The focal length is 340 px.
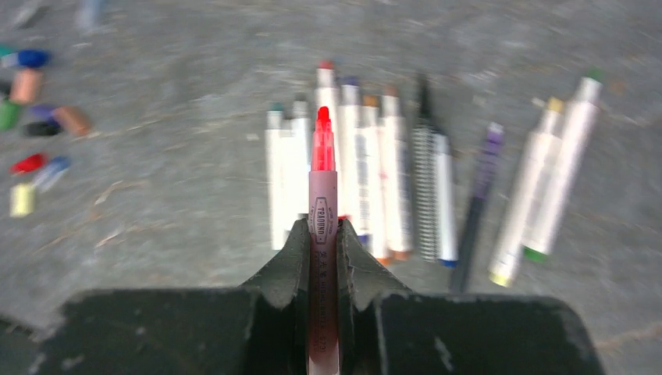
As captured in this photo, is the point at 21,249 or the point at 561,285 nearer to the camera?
the point at 561,285

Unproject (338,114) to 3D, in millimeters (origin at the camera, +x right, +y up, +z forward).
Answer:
(6, 50, 227)

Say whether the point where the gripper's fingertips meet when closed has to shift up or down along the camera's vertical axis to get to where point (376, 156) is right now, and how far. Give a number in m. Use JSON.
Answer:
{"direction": "up", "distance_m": 0.038}

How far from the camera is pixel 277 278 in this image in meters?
0.083

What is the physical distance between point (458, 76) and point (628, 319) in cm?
17.2

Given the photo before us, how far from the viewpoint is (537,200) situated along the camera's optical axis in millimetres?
195

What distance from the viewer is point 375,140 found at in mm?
219

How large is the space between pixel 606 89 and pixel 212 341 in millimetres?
237

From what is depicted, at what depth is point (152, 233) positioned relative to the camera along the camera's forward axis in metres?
0.291

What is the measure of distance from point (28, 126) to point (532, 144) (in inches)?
16.54

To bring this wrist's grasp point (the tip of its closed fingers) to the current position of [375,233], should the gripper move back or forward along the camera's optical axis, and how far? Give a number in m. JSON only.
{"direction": "forward", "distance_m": 0.073}

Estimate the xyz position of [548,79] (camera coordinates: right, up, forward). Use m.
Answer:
(0.127, 0.063, 0.194)

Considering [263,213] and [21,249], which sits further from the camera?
[21,249]

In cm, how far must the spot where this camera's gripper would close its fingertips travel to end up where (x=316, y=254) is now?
4.3

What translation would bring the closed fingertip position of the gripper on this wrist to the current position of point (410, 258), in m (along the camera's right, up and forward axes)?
(0.056, -0.030, 0.076)

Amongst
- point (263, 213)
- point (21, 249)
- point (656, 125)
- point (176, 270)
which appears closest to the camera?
point (656, 125)

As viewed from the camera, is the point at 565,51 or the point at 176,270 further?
the point at 176,270

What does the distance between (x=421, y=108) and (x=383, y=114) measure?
0.080 ft

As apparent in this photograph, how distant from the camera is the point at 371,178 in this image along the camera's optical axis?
221mm

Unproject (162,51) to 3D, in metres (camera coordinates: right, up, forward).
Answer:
(-0.135, 0.111, 0.272)

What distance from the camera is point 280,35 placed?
0.240m

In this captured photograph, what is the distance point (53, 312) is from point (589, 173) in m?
0.472

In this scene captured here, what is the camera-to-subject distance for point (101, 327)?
32mm

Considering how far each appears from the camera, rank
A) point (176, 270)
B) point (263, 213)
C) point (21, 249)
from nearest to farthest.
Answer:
point (263, 213), point (176, 270), point (21, 249)

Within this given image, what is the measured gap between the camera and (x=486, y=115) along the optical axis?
0.205 meters

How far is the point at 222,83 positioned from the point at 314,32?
81mm

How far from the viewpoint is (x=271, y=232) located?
25.6 centimetres
